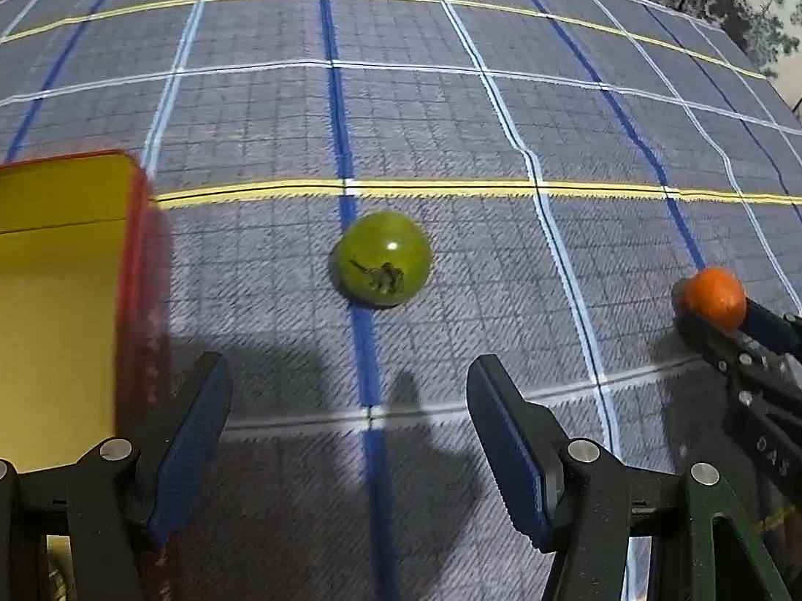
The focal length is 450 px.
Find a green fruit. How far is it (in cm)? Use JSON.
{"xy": [383, 253], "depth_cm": 16.3}
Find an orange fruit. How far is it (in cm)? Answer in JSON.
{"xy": [712, 293], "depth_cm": 16.8}
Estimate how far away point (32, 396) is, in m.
0.148
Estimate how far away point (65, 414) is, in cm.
14.7
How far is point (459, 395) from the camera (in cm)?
16.6
